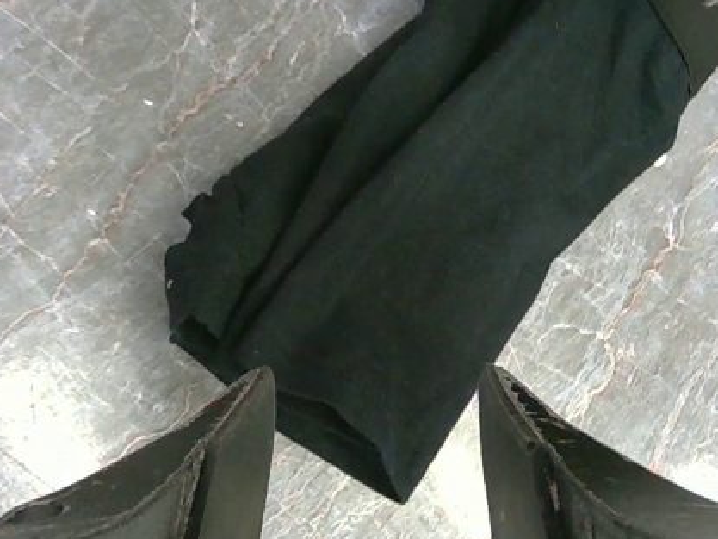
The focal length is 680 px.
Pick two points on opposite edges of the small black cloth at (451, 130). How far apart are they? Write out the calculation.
Actual size: about 10.2 cm
Edge pixels: (360, 62), (582, 228)
Size in pixels = sqrt((582 - 360)^2 + (228 - 62)^2) = 277 px
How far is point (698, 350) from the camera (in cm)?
28.4
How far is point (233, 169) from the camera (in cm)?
22.0
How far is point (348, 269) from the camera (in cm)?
21.5
